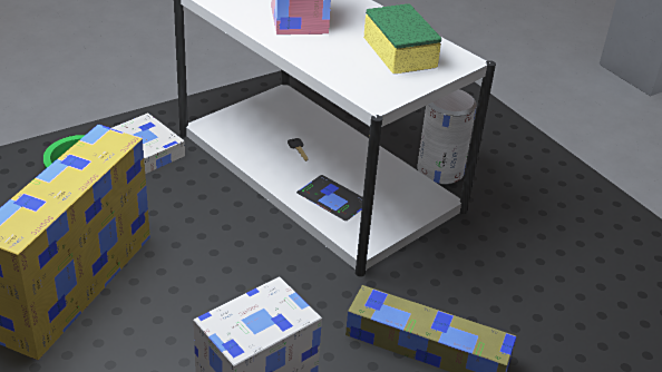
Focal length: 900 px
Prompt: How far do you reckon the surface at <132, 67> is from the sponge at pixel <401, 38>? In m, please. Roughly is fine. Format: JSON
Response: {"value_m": 1.8}

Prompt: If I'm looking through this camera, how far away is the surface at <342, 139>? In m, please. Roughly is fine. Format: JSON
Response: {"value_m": 1.3}

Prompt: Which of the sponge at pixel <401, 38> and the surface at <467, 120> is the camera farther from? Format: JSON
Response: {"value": "surface at <467, 120>"}

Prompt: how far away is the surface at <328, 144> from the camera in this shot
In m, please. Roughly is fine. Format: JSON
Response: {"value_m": 1.3}

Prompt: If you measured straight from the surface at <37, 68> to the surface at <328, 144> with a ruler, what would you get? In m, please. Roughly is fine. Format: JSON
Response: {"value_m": 1.7}

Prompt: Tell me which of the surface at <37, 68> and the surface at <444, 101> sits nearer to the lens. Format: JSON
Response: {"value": "surface at <444, 101>"}

